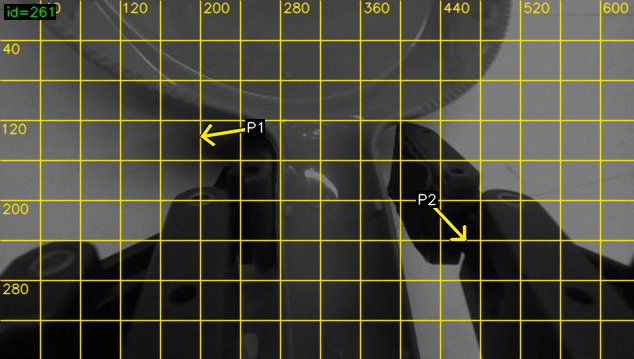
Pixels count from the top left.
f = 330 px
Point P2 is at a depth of 7.3 cm.
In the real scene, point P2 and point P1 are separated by 8.6 cm, point to point.
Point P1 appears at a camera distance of 11.0 cm.
